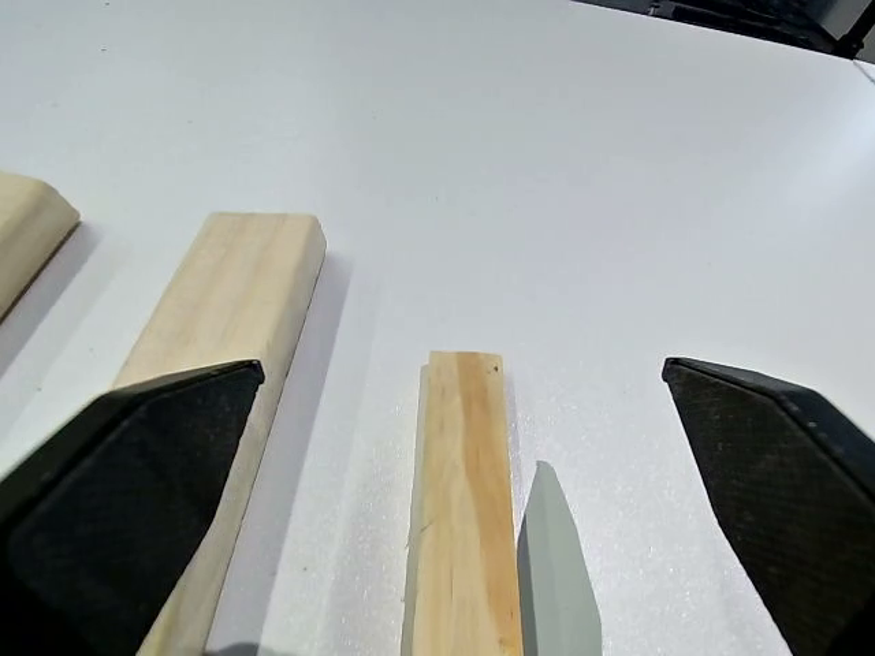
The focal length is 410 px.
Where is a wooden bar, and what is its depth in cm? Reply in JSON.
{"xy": [466, 611], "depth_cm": 9.2}
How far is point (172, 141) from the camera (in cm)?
20.7
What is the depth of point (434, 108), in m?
0.25
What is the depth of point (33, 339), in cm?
14.1
